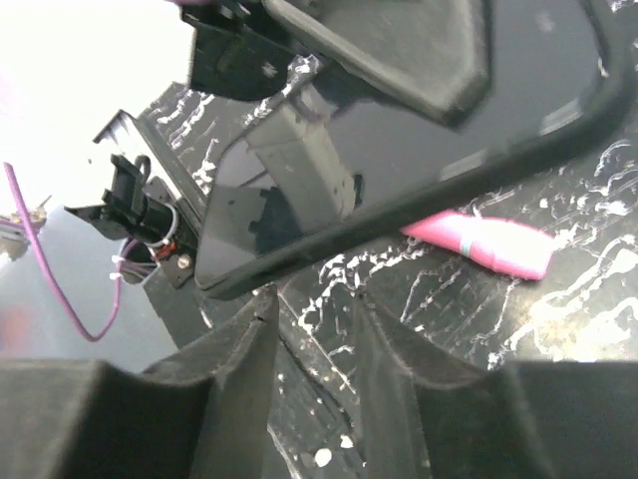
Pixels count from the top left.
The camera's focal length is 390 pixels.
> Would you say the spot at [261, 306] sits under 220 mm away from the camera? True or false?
True.
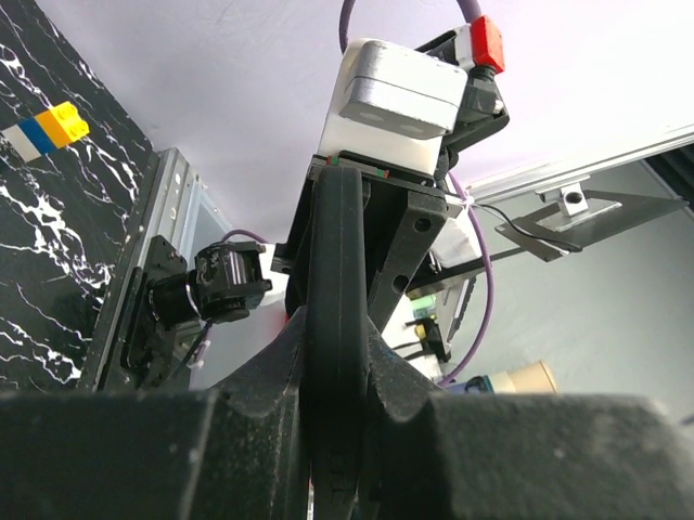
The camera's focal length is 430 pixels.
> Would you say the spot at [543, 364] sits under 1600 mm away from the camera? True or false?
False.
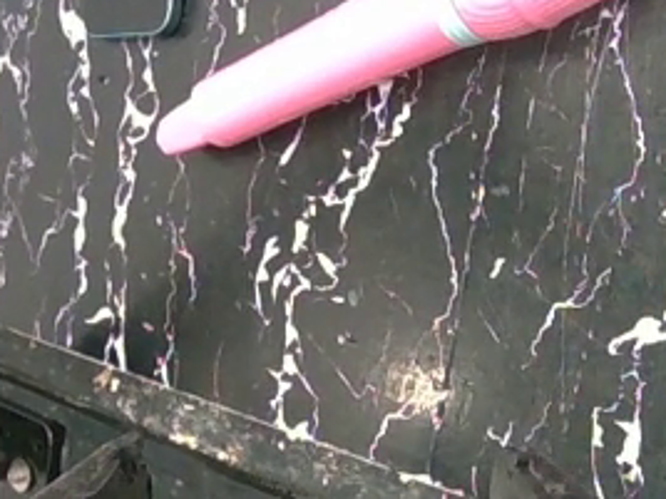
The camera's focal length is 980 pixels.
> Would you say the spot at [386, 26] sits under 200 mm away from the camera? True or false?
False.
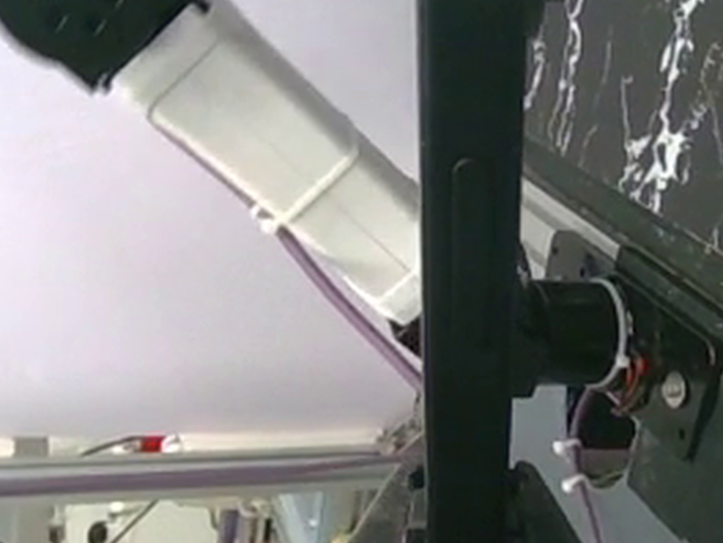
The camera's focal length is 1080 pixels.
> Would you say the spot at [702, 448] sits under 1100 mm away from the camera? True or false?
True.
